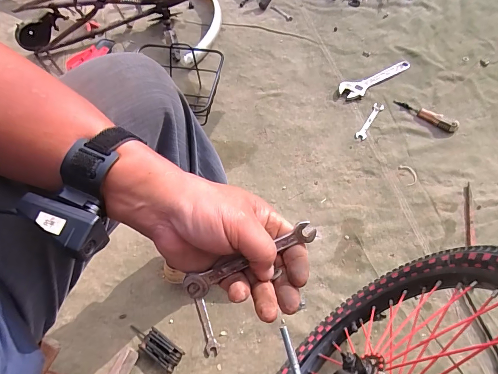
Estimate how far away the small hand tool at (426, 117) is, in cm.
89.9
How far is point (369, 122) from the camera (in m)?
0.907
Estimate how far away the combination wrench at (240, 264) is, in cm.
26.9
